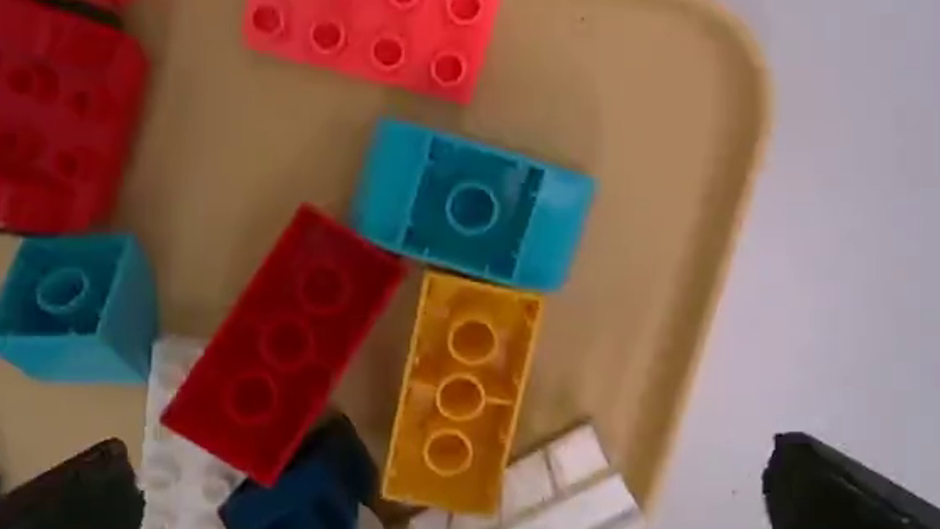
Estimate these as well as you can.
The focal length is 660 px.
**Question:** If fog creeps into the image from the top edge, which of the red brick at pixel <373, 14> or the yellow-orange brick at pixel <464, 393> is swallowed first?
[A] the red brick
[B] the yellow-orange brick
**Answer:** [A]

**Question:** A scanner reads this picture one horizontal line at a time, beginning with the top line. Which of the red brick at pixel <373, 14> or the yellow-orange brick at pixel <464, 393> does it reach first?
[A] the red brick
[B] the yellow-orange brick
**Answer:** [A]

